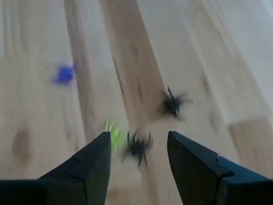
How far is the black spider @ (138, 145) beyond where the jaws currently end, along the gripper axis? -> 6.0 cm
In the camera on the hand, the black spider @ (138, 145) is how much up or down from the gripper center line? -> 4.2 cm down
